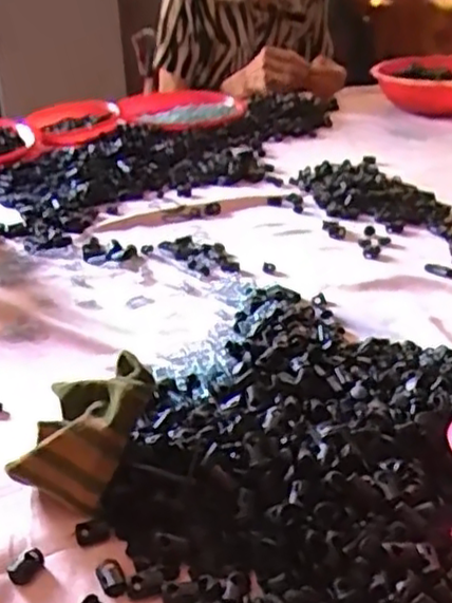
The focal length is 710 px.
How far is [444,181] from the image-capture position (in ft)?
3.106

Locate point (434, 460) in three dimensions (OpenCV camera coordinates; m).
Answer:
(0.134, 0.103, 0.451)

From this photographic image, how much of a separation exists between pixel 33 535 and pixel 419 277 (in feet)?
1.496

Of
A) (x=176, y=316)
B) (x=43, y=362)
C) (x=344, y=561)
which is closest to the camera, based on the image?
(x=344, y=561)

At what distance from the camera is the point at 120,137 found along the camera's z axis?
3.445 feet

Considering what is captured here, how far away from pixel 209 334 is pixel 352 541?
27.1 cm

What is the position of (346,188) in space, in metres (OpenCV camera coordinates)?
(0.151, -0.140, 0.898)

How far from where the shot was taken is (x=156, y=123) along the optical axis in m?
1.141

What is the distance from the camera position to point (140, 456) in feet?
1.470

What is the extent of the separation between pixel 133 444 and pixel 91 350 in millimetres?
157

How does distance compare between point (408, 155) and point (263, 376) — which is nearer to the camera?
point (263, 376)

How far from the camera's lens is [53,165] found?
980 millimetres

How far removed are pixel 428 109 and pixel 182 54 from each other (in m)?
0.517

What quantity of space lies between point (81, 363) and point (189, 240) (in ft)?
0.840

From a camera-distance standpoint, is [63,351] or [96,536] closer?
[96,536]

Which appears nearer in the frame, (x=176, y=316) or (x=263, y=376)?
(x=263, y=376)

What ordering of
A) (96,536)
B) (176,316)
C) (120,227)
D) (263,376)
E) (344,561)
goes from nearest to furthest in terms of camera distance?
(344,561) < (96,536) < (263,376) < (176,316) < (120,227)

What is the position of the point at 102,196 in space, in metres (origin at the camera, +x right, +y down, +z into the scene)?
(-0.154, -0.130, 0.907)

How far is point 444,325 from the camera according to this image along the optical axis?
629 millimetres

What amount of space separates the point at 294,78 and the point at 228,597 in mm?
1107

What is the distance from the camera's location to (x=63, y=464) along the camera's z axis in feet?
1.410

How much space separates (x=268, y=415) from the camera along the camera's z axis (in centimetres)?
45.9

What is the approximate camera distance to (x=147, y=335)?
61.5cm
